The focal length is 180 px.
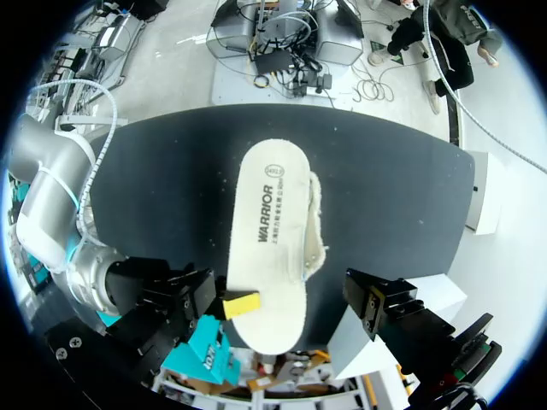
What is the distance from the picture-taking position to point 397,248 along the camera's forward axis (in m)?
0.356

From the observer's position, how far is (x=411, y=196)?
0.321 metres

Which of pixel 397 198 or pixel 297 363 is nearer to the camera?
pixel 397 198

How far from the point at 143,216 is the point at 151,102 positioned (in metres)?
1.100

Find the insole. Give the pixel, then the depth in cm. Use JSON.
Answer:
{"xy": [269, 231], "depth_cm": 16.4}

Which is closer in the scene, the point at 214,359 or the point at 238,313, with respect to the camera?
the point at 238,313

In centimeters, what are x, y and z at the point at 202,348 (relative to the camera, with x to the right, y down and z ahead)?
(-16.7, 30.2, 28.0)

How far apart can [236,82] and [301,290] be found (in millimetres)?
1039

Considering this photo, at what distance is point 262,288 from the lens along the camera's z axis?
0.169m

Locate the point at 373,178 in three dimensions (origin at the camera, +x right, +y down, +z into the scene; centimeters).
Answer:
(18.3, -6.0, 31.1)

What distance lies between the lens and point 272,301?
6.73 inches

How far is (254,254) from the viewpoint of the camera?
166 millimetres

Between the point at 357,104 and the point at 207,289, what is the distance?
120.4 cm

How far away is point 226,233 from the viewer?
344 mm

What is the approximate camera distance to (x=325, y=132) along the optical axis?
0.949 feet

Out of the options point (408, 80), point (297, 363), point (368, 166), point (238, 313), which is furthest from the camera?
point (297, 363)

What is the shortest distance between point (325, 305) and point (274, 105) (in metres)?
0.459

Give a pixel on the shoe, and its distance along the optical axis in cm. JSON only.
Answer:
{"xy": [316, 231], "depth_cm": 26.2}

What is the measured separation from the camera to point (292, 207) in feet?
0.533
